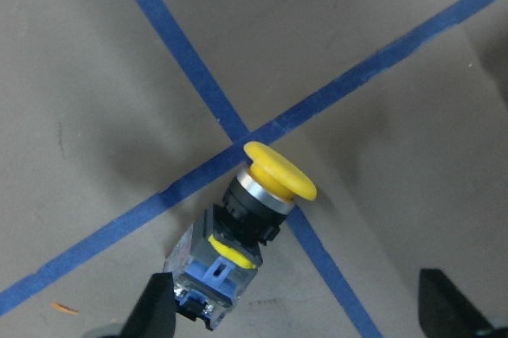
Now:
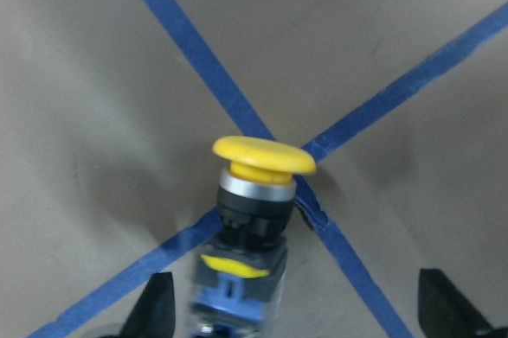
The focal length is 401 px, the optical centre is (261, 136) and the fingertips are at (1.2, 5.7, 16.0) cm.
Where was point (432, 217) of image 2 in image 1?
[379, 193]
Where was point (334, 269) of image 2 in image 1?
[289, 236]
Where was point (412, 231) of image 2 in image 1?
[361, 205]
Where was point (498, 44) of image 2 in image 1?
[441, 43]
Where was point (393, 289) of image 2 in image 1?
[342, 257]
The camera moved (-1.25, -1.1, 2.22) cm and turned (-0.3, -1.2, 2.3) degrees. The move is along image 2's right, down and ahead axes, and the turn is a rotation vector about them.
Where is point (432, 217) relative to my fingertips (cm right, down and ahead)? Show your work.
Same point in image 1: (379, 193)
Lens distortion: small
Without the rotation = (379, 193) rotated by (0.3, 1.2, -2.3) degrees = (390, 186)
Parallax in x = 390 - 432 = -42 px
Pixels from centre = 390 - 261 = 129 px
Depth = (focal length * move right - pixels from centre * move ahead) / parallax = (401 * (-1.25) - 129 * 2.22) / (-42) = (-501.25 - 286.38) / (-42) = -787.63 / (-42) = 18.8 cm
Right of the camera = (x - centre x) * depth / focal length = (432 - 261) * 18.8 / 401 = 8.0 cm
Down from the camera = (y - centre y) * depth / focal length = (217 - 136) * 18.8 / 401 = 3.8 cm
Offset = (right, down, depth) - fingertips = (8.0, 3.8, 18.8) - (1.2, 5.7, 16.0) = (6.8, -1.9, 2.8) cm
Between the fingers? no
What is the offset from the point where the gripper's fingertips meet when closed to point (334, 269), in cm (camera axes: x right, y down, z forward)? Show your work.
Same point in image 1: (289, 236)
Lens distortion: small
Without the rotation = (289, 236) rotated by (0.3, 1.2, -2.3) degrees = (301, 233)
Parallax in y = 233 - 269 = -36 px
Pixels from centre = 233 - 136 = 97 px
Depth = (focal length * move down - pixels from centre * move ahead) / parallax = (401 * (-1.1) - 97 * 2.22) / (-36) = (-441.1 - 215.34) / (-36) = -656.44 / (-36) = 18.2 cm
Right of the camera = (x - centre x) * depth / focal length = (334 - 261) * 18.2 / 401 = 3.3 cm
Down from the camera = (y - centre y) * depth / focal length = (269 - 136) * 18.2 / 401 = 6.0 cm
Offset = (right, down, depth) - fingertips = (3.3, 6.0, 18.2) - (1.2, 5.7, 16.0) = (2.1, 0.3, 2.2) cm
Between the fingers? no
